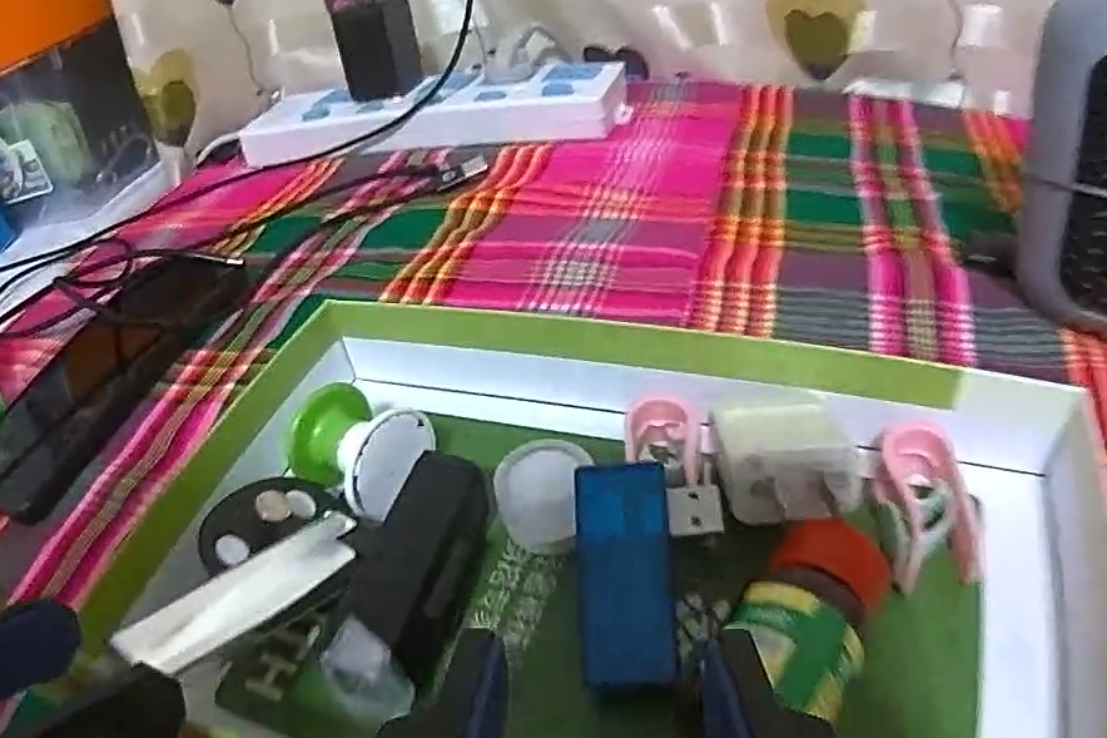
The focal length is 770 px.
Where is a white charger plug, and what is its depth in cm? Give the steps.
Location: (780, 459)
Opposite edges: (716, 467), (854, 450)
Size in pixels = √((854 - 716)² + (467 - 450)²) = 139 px
True size ≈ 3.4 cm
Depth = focal length × true size / size in pixels = 770 × 3.4 / 139 = 18.8 cm
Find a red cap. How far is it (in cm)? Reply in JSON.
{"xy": [832, 563], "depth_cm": 15.9}
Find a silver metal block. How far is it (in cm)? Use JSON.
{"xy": [242, 597], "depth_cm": 16.5}
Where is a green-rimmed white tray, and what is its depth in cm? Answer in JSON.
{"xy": [1093, 496], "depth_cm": 16.3}
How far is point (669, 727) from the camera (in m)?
0.17
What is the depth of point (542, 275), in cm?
30.2
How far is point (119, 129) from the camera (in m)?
0.46
